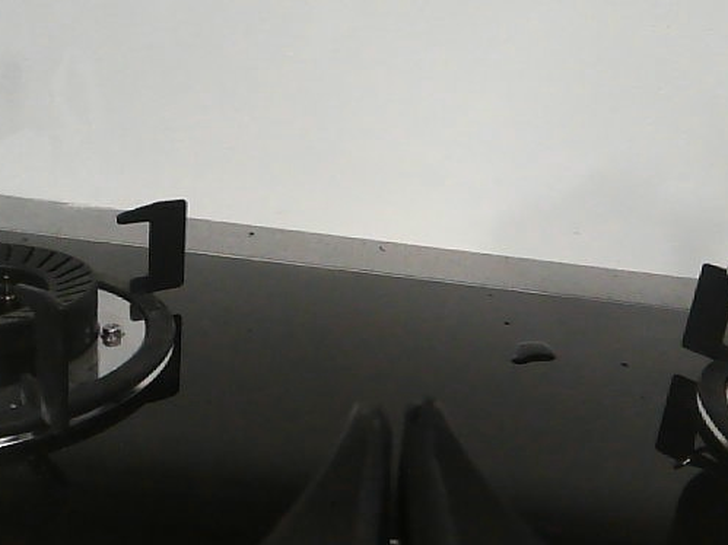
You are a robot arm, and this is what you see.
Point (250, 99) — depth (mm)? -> Approx. 550 mm
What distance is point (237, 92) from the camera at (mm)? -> Approx. 549 mm
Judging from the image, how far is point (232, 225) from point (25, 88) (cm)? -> Approx. 18.3 cm
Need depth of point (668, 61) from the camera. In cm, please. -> Approx. 52.6 cm
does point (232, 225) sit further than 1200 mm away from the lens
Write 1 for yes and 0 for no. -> 0
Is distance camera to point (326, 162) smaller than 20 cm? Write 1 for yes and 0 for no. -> 0
